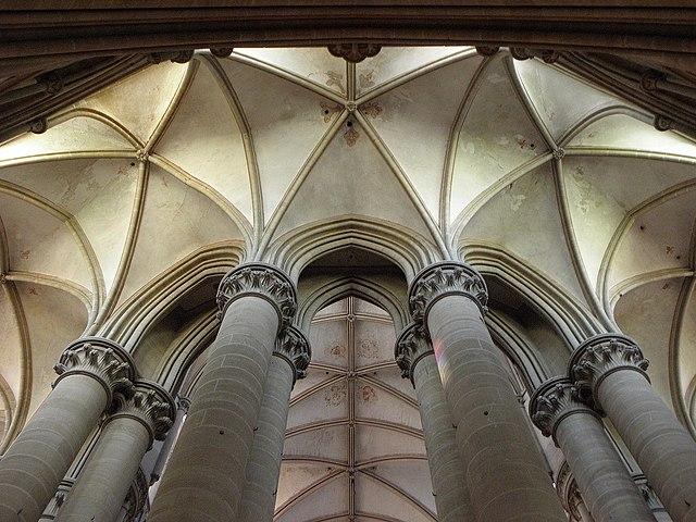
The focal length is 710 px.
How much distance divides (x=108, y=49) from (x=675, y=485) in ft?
22.1

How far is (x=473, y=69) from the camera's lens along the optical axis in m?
12.0

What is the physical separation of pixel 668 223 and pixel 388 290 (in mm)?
4990

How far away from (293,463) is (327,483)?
102cm

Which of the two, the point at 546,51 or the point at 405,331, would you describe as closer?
the point at 546,51

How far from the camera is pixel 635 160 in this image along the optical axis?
1188 centimetres

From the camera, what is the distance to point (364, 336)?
1573cm

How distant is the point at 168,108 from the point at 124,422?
5.41 meters

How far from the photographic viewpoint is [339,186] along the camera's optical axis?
1237cm

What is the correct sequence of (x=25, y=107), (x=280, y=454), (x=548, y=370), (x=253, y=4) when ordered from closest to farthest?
1. (x=253, y=4)
2. (x=25, y=107)
3. (x=280, y=454)
4. (x=548, y=370)

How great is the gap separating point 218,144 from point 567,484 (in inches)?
324

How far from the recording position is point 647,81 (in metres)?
6.68

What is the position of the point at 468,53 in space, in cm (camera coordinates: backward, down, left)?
(-1188, -345, -200)

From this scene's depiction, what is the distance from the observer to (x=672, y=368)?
12.7 metres

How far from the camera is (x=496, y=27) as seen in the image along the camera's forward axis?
5.70 m

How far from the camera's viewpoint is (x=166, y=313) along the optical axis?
11.5 m

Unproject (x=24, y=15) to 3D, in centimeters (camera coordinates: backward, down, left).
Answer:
(-497, -171, 225)

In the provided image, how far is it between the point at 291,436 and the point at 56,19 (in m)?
12.7

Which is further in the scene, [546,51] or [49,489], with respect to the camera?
[49,489]

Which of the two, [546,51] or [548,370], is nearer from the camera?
[546,51]

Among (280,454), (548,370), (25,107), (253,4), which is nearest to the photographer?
(253,4)

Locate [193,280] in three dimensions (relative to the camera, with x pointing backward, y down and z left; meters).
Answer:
(-11.79, 0.31, 2.56)

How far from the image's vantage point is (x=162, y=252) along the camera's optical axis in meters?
12.2
